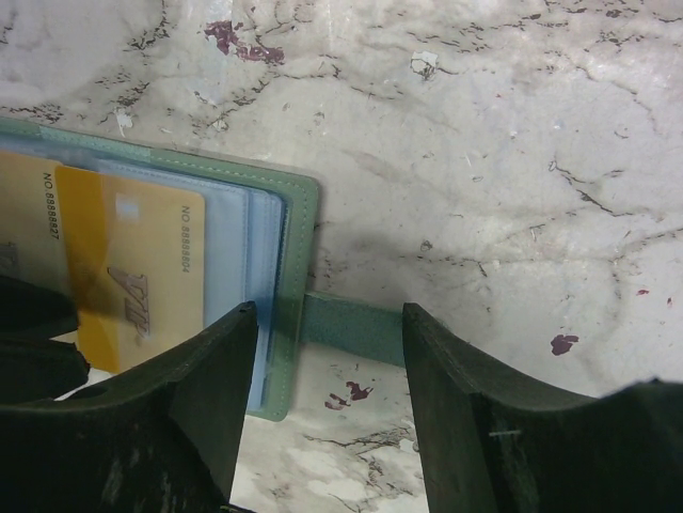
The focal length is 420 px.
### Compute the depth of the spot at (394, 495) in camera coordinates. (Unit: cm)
Approx. 19.0 centimeters

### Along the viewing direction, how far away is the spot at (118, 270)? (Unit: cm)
Approx. 15.2 centimeters

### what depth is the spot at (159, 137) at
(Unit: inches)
Approx. 5.6 inches

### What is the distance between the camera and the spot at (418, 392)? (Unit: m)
Approx. 0.117 meters

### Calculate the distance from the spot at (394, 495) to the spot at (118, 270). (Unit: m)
Approx. 0.152 meters

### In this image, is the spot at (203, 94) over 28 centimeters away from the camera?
No

